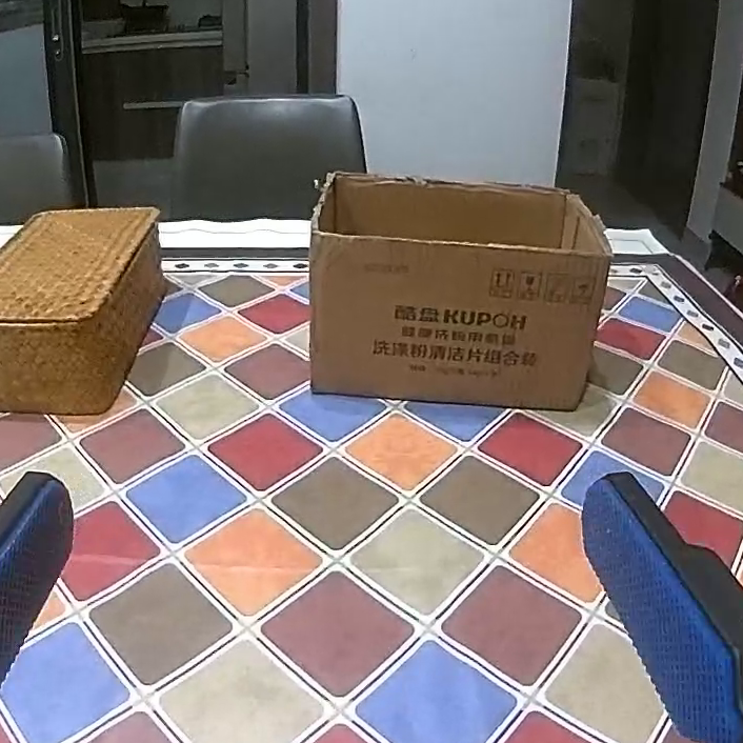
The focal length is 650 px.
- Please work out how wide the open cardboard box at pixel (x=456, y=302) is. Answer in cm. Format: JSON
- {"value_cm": 23.1}
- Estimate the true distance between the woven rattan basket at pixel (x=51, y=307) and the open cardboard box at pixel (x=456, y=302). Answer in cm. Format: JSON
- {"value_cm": 32.4}
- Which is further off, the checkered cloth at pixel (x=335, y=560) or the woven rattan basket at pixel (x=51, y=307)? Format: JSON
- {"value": "woven rattan basket"}
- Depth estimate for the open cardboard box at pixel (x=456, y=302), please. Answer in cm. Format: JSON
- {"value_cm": 48.9}
